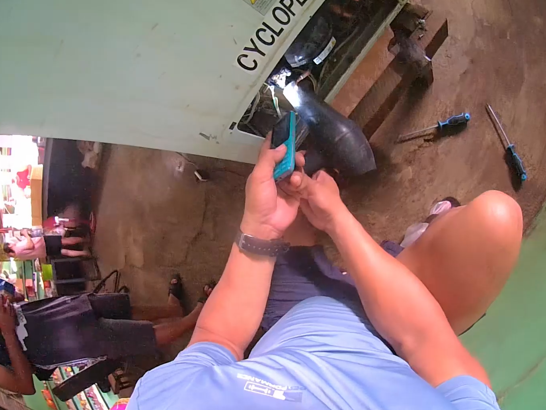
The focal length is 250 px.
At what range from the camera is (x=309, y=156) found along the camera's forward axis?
44.4 centimetres

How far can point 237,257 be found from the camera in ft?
1.139

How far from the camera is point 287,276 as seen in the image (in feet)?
1.828

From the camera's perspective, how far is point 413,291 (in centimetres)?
29.1

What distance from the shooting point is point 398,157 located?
2.262ft

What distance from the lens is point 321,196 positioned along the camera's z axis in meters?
0.404

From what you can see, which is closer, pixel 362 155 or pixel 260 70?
pixel 260 70

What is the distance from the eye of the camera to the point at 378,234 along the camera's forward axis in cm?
74.6

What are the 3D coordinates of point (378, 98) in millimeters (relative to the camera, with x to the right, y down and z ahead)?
(210, -214, 425)

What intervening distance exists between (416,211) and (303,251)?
0.390m

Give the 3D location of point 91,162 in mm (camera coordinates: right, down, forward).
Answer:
(-2505, -586, 2653)

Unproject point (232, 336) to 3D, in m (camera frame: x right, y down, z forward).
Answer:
(-0.067, 0.214, 0.355)

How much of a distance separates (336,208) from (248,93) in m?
0.229

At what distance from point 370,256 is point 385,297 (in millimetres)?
67

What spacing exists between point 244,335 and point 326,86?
20.02 inches

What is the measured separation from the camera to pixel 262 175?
12.66 inches

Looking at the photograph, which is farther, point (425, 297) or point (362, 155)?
point (362, 155)

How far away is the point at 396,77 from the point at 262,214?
1.264ft

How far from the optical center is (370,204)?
766 millimetres

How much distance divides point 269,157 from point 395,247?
0.410m
